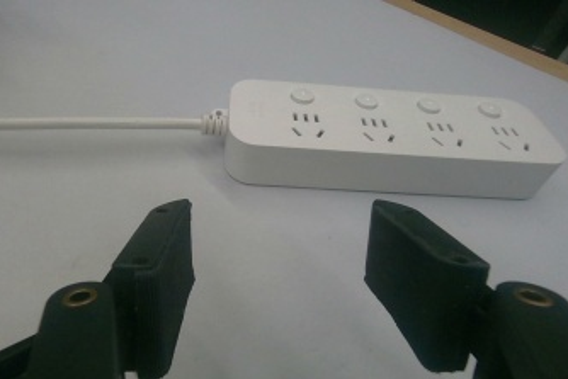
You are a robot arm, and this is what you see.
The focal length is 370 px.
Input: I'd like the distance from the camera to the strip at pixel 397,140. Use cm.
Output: 21.2
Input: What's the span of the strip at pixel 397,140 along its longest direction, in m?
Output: 0.204
